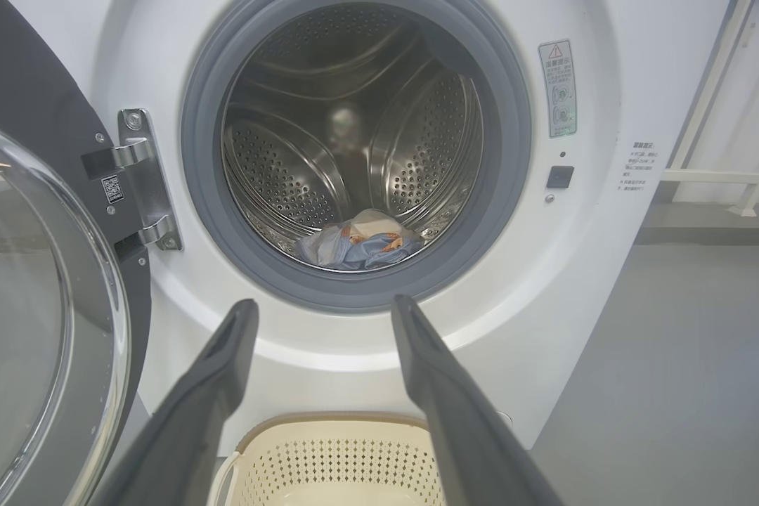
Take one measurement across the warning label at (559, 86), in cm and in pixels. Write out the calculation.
True span ≈ 8.1 cm
Edge pixels: (554, 42), (566, 135)
Apparent span = √((566 - 554)² + (135 - 42)²) = 94 px
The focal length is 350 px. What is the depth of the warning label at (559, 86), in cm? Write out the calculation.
Depth = focal length · true span / apparent span = 350 · 8.1 / 94 = 30.2 cm
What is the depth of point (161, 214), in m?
0.34
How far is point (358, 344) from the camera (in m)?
0.43
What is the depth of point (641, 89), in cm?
27.4
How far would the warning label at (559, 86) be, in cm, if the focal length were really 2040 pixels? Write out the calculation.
Depth = focal length · true span / apparent span = 2040 · 8.1 / 94 = 175.8 cm
